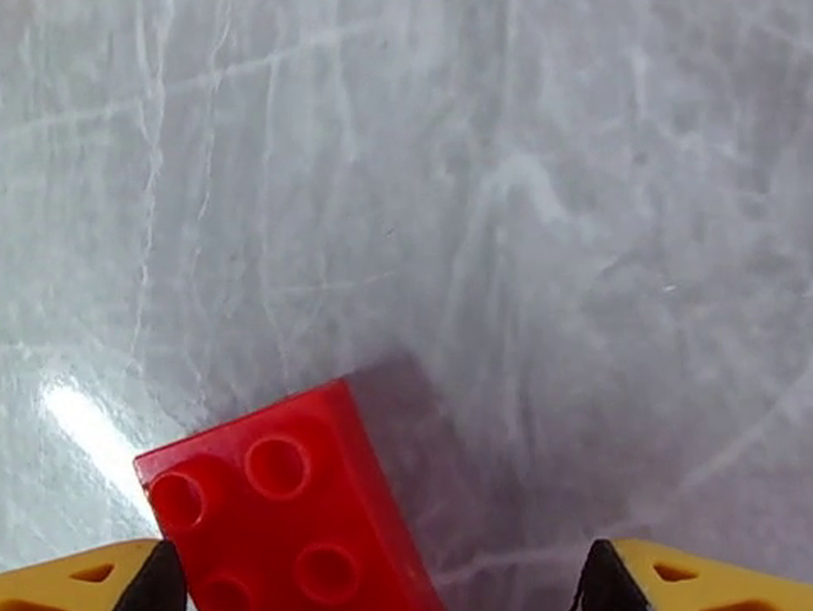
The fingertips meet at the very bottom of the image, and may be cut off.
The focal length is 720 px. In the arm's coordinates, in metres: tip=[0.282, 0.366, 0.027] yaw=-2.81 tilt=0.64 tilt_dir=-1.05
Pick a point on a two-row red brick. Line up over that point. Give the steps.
Two-row red brick: at (299, 540)
Going straight down, the gripper lands at: (391, 578)
Offset right in the image ≈ -0.012 m
Offset up in the image ≈ 0.006 m
Image right, in the arm's axes = (cos(yaw), sin(yaw)) = (cos(-2.81), sin(-2.81)) = (-0.946, -0.326)
Image up, in the arm's axes = (-sin(yaw), cos(yaw)) = (0.326, -0.946)
Move = offset right × image right + offset up × image up = -0.012 × (-0.946, -0.326) + 0.006 × (0.326, -0.946) = (0.013, -0.002) m
New position = tip + move = (0.282, 0.366) + (0.013, -0.002) = (0.295, 0.364) m
Distance to move = √(0.013² + (-0.002)²) = 0.013 m
Lined up to begin with (within 0.02 m)? 0.013 < 0.02, so yes
